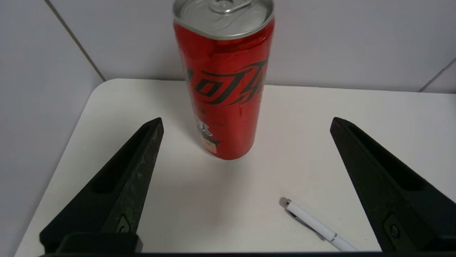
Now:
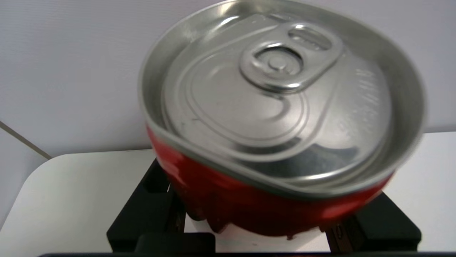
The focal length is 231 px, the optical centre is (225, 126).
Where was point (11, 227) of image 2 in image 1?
[85, 117]
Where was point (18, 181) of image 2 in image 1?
[87, 90]
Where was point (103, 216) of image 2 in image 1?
[142, 117]
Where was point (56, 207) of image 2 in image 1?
[111, 109]
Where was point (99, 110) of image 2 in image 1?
[146, 43]
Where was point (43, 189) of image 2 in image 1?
[102, 98]
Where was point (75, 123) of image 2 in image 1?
[128, 53]
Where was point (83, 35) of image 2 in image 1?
out of view
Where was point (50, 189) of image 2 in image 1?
[107, 98]
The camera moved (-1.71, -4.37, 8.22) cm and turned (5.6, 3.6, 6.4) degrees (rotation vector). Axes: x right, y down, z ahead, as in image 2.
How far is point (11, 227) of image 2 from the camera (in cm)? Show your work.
Same point in image 1: (85, 117)
Lens distortion: small
Without the rotation = (85, 117) rotated by (-5.6, -3.6, -6.4) degrees = (65, 157)
Parallax in y = 157 - 227 = -70 px
Pixels from centre = 157 - 126 = 31 px
Depth = (focal length * move down - pixels from centre * move ahead) / parallax = (231 * (-4.37) - 31 * 8.22) / (-70) = (-1009.47 - 254.82) / (-70) = -1264.29 / (-70) = 18.1 cm
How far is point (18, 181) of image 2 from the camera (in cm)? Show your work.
Same point in image 1: (87, 90)
Lens distortion: small
Without the rotation = (87, 90) rotated by (-5.6, -3.6, -6.4) degrees = (66, 129)
Parallax in y = 129 - 181 = -52 px
Pixels from centre = 129 - 126 = 3 px
Depth = (focal length * move down - pixels from centre * move ahead) / parallax = (231 * (-4.37) - 3 * 8.22) / (-52) = (-1009.47 - 24.66) / (-52) = -1034.13 / (-52) = 19.9 cm
